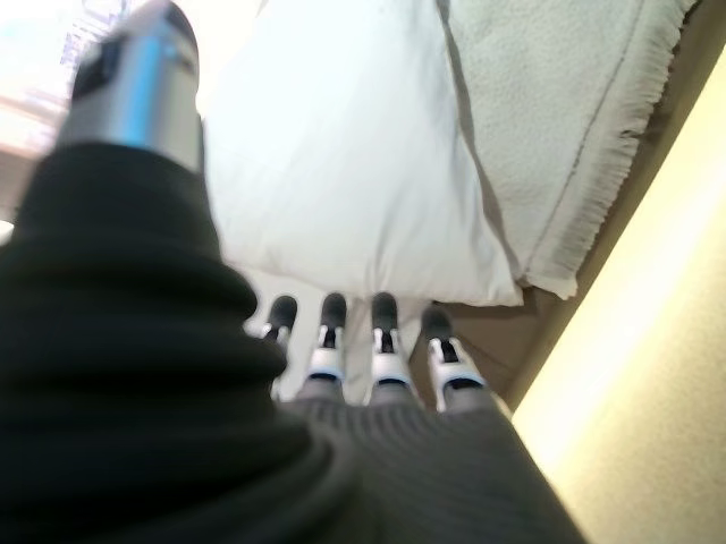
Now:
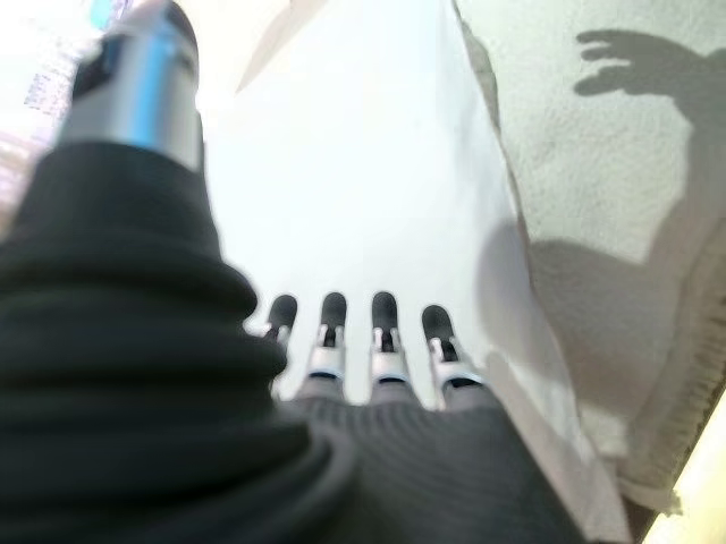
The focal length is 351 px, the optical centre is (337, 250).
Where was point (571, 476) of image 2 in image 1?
[483, 264]
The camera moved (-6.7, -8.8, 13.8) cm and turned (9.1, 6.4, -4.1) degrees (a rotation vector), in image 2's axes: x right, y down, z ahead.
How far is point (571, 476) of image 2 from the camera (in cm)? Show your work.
Match in image 1: (483, 264)
Lens distortion: too large to triangulate
Estimated depth ≈ 29.0 cm
